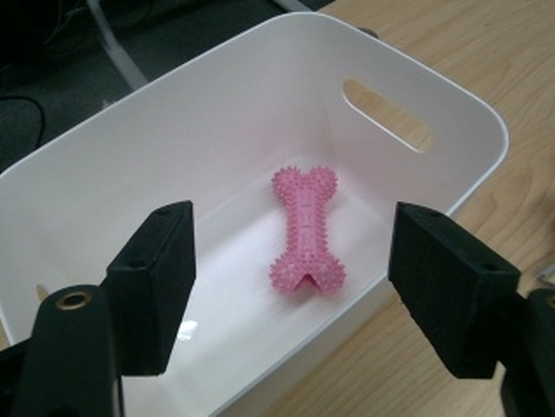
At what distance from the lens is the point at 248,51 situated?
10.50 inches

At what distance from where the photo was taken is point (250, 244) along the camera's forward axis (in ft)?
1.08

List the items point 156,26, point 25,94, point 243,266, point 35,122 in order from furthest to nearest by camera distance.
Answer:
point 156,26 → point 25,94 → point 35,122 → point 243,266

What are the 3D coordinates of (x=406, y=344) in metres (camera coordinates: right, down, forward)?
(0.097, 0.102, 0.288)

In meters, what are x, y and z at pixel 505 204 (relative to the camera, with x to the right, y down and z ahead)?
(0.202, -0.004, 0.345)

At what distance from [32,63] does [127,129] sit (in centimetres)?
179.1

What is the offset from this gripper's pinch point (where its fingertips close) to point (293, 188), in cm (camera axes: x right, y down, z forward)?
(1.0, -2.4, 21.0)

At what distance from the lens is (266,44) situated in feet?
0.89

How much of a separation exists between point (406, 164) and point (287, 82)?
0.374 ft

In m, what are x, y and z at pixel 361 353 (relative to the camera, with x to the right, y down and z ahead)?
(0.063, 0.109, 0.286)

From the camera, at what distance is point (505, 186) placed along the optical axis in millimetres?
355

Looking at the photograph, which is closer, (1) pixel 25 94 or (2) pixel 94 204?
(2) pixel 94 204

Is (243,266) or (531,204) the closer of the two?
(243,266)

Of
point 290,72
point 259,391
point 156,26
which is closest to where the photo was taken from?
point 259,391

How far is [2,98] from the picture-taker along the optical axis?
58.82 inches

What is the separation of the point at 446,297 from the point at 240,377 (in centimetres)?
22.9

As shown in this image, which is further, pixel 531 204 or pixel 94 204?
pixel 531 204

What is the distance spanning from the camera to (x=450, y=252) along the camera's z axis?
0.261ft

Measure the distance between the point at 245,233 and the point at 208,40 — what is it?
4.838ft

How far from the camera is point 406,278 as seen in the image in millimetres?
97

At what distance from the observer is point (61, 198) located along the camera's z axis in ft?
0.77

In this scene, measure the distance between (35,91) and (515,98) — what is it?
1.71 meters

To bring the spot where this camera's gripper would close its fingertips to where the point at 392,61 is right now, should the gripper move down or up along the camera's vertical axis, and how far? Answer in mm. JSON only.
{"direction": "up", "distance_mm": 99}

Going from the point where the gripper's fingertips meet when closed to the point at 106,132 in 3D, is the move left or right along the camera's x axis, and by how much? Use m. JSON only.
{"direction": "left", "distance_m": 0.112}

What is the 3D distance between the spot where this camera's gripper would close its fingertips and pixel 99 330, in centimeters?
6.5

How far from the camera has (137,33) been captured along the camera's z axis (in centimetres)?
162.9

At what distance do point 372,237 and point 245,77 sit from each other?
16.8cm
